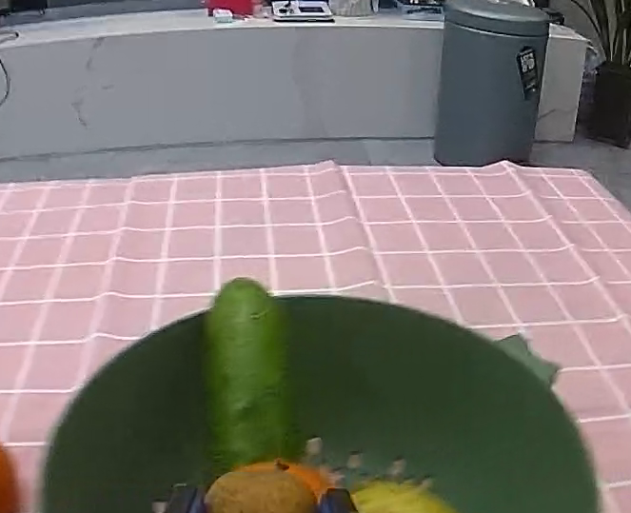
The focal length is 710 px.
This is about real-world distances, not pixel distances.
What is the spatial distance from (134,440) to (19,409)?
0.395 ft

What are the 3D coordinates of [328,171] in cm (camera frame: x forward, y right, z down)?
(63.3, 1.2, -7.5)

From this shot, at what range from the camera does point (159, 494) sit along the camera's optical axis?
0.292 metres

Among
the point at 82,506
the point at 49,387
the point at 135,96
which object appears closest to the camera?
the point at 82,506

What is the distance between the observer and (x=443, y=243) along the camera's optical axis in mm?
532

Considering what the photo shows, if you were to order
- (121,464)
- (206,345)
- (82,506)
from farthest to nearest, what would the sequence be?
(206,345) → (121,464) → (82,506)

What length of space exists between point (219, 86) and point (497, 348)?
1.517 meters

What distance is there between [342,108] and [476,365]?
5.018ft

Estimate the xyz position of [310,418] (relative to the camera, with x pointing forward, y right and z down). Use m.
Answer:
(0.328, -0.002, 0.075)

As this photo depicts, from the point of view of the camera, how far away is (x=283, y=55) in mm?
1688

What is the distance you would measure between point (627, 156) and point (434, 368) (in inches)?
70.84

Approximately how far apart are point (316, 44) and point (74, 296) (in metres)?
1.348

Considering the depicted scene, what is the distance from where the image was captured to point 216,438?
0.256 m

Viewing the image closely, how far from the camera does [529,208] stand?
23.23 inches

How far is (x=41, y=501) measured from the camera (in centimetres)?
20.9

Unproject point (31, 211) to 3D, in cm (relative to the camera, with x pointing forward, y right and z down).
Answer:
(57.0, -23.7, -4.1)

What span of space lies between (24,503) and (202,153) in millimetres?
1486

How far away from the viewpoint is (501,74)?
5.013 feet

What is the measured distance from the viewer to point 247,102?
173.5cm

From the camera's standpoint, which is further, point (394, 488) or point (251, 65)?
point (251, 65)

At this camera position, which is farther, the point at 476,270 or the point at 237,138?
the point at 237,138

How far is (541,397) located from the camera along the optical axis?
0.267 m

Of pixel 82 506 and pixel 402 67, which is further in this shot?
pixel 402 67
